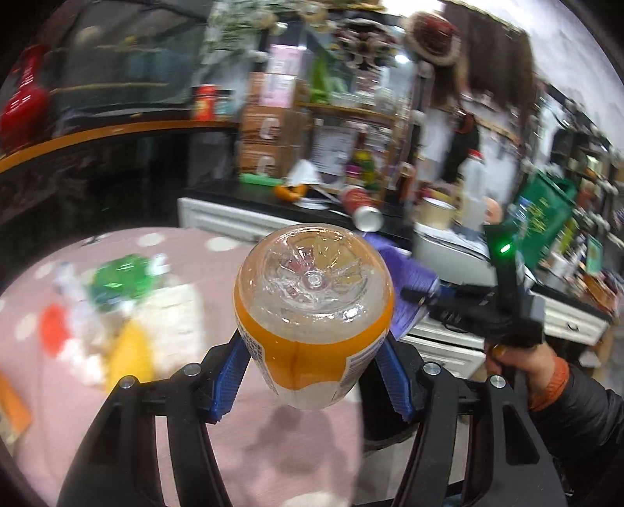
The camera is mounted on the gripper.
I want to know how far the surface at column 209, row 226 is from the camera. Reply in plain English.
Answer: The camera is 76.2 cm from the surface at column 209, row 226.
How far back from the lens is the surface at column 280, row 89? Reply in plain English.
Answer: Roughly 74.3 cm from the viewpoint.
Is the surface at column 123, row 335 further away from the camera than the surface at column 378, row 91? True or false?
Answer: False
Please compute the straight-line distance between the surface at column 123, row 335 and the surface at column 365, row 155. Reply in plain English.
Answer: 86.2 cm or so.
